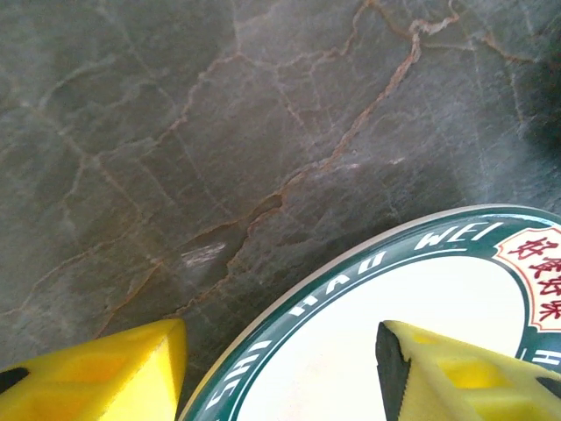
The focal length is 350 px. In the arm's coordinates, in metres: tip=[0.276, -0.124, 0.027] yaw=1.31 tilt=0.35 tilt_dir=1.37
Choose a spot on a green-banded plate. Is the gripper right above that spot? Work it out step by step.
Green-banded plate: at (351, 351)
Where the gripper would land: (279, 336)
Offset right in the image ~ 0.028 m
Offset up in the image ~ -0.022 m
Image right, in the arm's axes = (cos(yaw), sin(yaw)) = (cos(1.31), sin(1.31)) = (0.258, 0.966)
Image up, in the arm's axes = (-sin(yaw), cos(yaw)) = (-0.966, 0.258)
Move = offset right * image right + offset up * image up = 0.028 * (0.258, 0.966) + (-0.022) * (-0.966, 0.258) = (0.028, 0.021) m
Goal = tip + move = (0.276, -0.124) + (0.028, 0.021) = (0.304, -0.103) m
Length of the move = sqrt(0.028**2 + 0.021**2) = 0.035 m
Lined up (within 0.02 m)? 0.035 >= 0.02, so no
